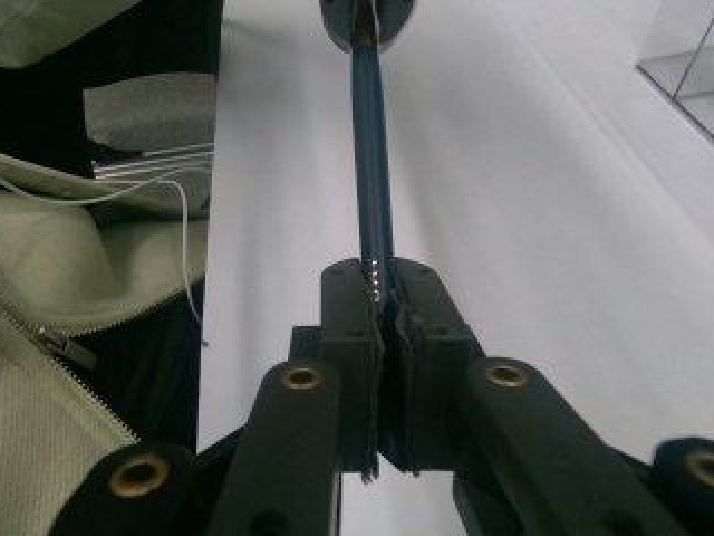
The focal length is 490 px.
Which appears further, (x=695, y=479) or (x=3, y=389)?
(x=3, y=389)

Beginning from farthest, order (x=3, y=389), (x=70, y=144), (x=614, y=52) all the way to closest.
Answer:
(x=70, y=144)
(x=614, y=52)
(x=3, y=389)

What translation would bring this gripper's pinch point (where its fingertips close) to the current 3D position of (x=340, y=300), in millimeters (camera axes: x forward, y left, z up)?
(-24, 7, 1)

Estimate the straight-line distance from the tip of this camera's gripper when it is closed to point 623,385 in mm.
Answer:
120

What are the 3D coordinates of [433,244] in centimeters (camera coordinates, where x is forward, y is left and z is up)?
(22.4, -3.5, 1.1)

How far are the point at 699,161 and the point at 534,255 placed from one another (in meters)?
0.107

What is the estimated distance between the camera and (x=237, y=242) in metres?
0.232

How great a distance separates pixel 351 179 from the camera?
0.833 ft

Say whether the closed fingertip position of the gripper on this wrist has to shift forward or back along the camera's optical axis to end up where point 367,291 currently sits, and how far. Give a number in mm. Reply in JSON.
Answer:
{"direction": "back", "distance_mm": 18}

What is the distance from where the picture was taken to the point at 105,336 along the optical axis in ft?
0.744

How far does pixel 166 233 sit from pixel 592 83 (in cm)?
29.0

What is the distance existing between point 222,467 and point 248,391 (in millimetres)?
127

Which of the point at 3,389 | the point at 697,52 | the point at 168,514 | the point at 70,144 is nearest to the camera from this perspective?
the point at 168,514

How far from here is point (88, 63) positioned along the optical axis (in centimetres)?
37.5

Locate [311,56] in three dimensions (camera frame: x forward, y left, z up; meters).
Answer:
(0.331, 0.032, 0.145)

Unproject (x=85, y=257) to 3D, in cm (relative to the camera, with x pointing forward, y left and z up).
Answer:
(24.7, 14.2, 0.5)

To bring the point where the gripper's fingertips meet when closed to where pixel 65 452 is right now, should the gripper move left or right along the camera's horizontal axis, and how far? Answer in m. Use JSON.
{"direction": "left", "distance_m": 0.117}

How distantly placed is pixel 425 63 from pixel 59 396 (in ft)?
0.916

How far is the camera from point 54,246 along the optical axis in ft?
0.770

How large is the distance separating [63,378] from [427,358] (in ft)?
0.597

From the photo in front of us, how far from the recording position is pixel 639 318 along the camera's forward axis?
0.642 ft

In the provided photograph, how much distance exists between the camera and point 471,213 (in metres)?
0.235

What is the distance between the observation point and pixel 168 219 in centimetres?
34.9

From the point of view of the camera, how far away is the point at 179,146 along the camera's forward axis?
1335 millimetres

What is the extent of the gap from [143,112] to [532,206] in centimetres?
143.3

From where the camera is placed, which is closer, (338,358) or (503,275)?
(338,358)

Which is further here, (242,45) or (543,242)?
(242,45)
